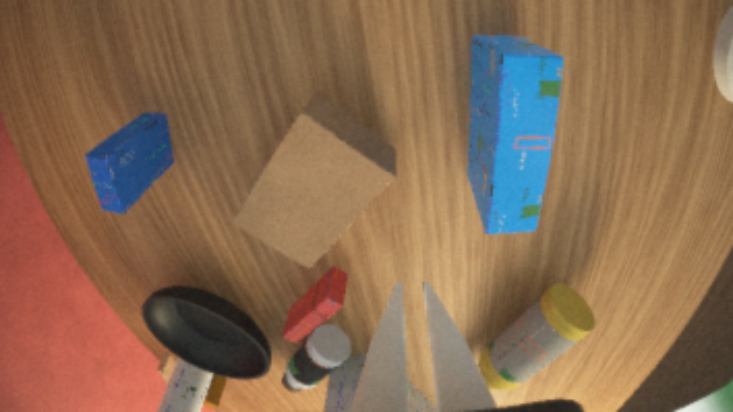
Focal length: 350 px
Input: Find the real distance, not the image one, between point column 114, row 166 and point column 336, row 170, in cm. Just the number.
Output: 14.2
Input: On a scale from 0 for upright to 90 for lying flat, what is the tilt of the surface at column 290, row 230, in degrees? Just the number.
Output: 90
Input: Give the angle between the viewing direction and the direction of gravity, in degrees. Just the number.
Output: 36
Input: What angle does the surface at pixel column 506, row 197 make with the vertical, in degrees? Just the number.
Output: 90
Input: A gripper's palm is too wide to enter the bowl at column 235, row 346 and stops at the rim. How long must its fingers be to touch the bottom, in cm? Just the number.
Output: 3.4
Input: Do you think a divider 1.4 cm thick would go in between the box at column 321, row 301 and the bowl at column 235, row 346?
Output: Yes.
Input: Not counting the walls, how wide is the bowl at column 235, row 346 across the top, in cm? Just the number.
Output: 14.6
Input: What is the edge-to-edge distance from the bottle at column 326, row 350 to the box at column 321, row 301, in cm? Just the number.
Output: 1.3
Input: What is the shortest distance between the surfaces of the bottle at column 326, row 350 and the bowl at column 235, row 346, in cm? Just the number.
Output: 2.2
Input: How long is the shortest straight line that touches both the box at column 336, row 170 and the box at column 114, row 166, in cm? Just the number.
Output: 6.9
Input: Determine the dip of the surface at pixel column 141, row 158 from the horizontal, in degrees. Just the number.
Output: 90
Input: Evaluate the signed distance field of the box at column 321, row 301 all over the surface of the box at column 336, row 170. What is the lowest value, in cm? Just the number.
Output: 3.3
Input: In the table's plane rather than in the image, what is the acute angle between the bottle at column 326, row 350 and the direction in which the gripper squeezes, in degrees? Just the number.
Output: 58
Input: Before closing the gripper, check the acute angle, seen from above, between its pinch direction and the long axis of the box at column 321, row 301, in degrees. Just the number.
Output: 51
